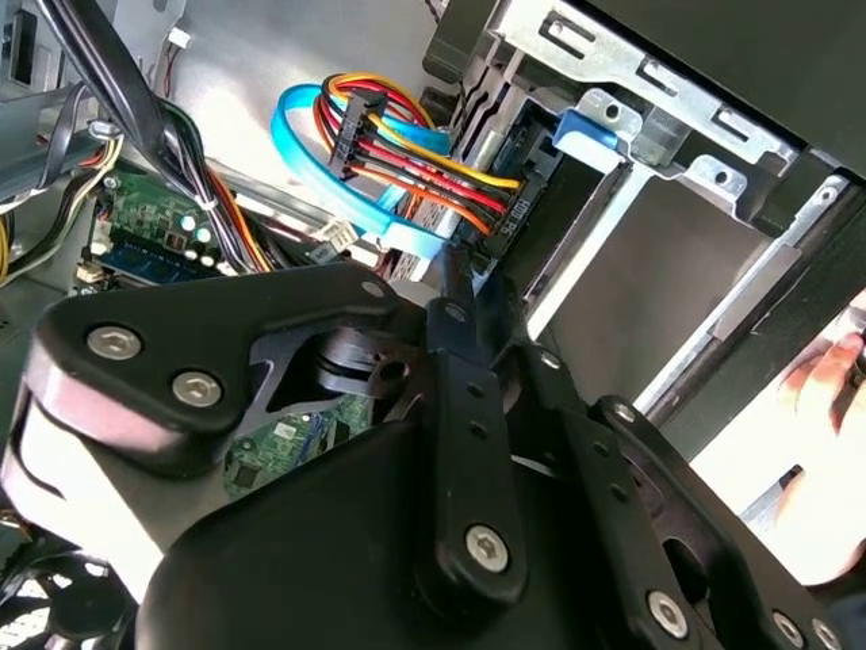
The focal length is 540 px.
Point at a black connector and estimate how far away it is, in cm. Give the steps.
Location: (366, 102)
Edges: (342, 180), (371, 91)
Apparent span = sqrt((371 - 342)^2 + (180 - 91)^2) = 94 px
Physical span ≈ 2.4 cm
Depth = focal length * physical span / apparent span = 540 * 2.4 / 94 = 13.8 cm
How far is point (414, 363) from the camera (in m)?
0.12
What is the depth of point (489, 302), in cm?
14.6
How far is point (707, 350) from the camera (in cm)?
15.6
